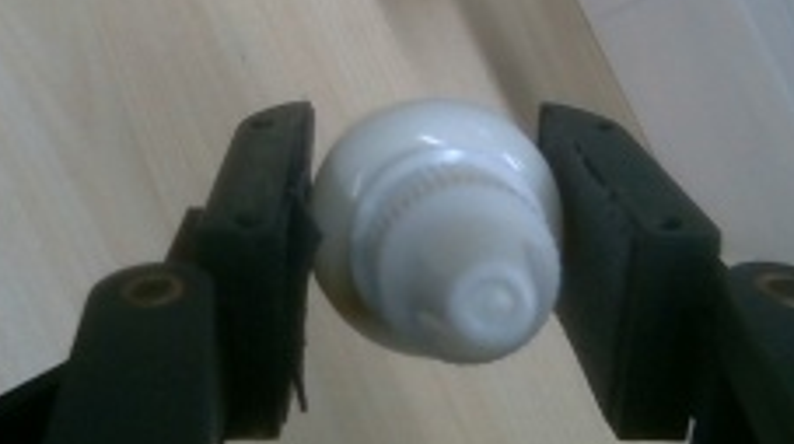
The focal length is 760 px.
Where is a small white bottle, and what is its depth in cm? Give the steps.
Position in the image: (431, 190)
Endpoints: (437, 103), (437, 358)
Apparent size = 358 − 103 = 255 px
Physical size ≈ 2.9 cm
Distance = focal length × physical size / apparent size = 760 × 2.9 / 255 = 8.6 cm
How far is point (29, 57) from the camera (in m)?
0.23
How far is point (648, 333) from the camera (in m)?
0.07
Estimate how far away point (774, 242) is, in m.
0.24
